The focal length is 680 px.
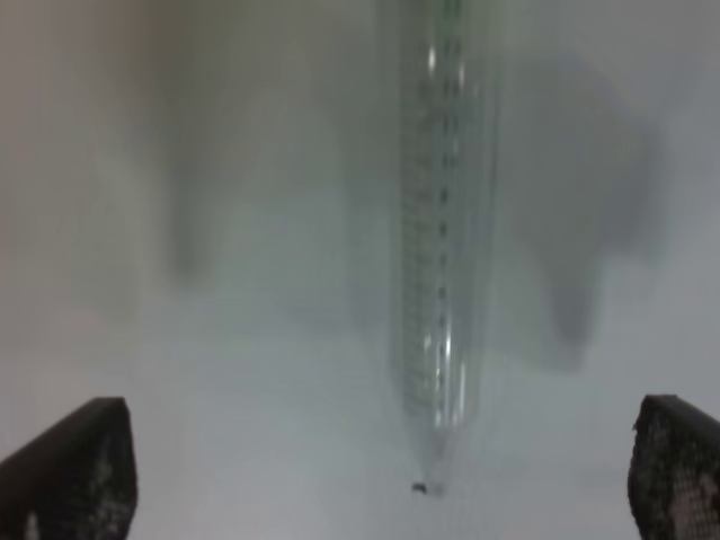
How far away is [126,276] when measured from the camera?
0.153 m

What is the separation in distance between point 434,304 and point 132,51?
8.2 centimetres

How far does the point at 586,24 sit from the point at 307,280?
0.077 metres

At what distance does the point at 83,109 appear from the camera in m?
0.141

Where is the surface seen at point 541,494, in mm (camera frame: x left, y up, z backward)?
(-44, -55, -169)

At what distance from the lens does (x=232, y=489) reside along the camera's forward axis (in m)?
0.171

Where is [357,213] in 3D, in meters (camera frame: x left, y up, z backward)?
(0.000, 0.012, -0.147)

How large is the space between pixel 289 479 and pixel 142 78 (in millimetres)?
99

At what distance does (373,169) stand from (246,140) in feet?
0.089

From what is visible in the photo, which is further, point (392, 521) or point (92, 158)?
point (392, 521)

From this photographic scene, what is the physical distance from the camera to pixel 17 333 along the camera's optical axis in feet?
0.520

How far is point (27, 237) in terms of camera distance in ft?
0.494

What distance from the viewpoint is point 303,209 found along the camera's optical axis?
0.147 meters

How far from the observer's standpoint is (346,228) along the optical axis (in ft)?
0.486

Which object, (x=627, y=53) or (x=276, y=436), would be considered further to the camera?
(x=276, y=436)

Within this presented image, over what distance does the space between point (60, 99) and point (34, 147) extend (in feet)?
0.038

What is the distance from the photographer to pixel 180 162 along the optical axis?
0.473 ft

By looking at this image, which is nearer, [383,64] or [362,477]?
[383,64]

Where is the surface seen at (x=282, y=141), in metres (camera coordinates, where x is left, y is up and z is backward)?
(0.016, 0.027, -0.142)

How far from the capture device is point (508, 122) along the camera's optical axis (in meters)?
0.140

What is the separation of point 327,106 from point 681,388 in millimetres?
102
